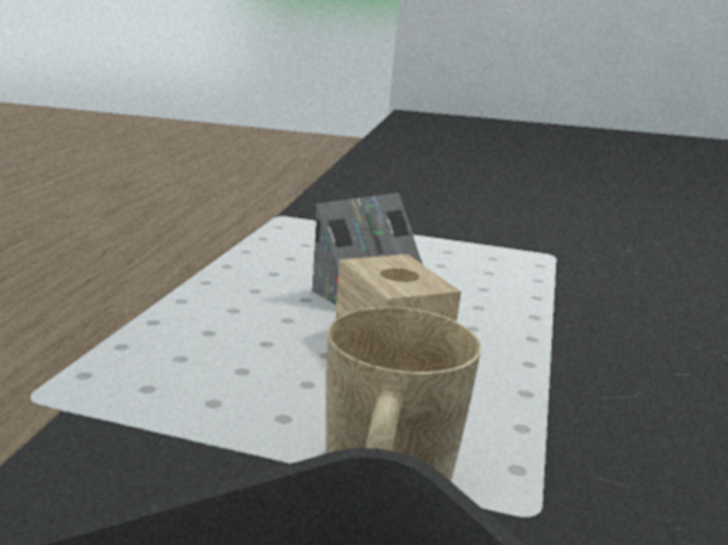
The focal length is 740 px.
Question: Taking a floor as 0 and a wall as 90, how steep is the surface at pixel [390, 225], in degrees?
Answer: 53

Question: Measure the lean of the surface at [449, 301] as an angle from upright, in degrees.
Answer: 0

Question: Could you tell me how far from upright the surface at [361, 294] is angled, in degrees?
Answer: 0

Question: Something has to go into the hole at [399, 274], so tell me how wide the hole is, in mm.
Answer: 26

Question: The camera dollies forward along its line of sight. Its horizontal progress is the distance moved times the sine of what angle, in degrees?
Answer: 70

